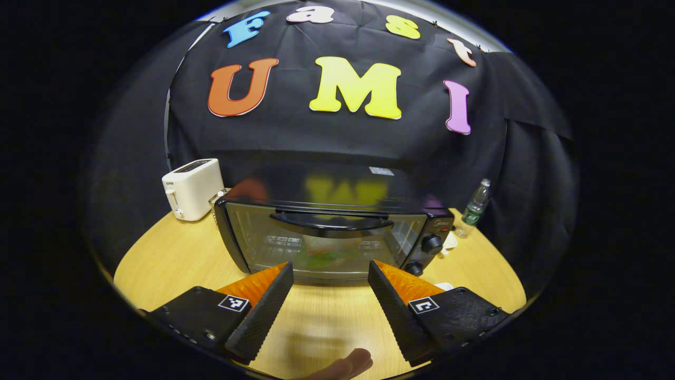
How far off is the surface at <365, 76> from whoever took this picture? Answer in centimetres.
It's 47.1 cm away.

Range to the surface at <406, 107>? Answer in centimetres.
Roughly 52.3 cm from the viewpoint.

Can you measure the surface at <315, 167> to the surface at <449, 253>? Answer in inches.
approx 16.2 in

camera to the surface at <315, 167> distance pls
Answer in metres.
The camera is 0.325 m from the surface at <315, 167>.

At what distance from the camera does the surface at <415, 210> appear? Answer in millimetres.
Maybe 186 mm.

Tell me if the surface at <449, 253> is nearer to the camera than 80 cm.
Yes

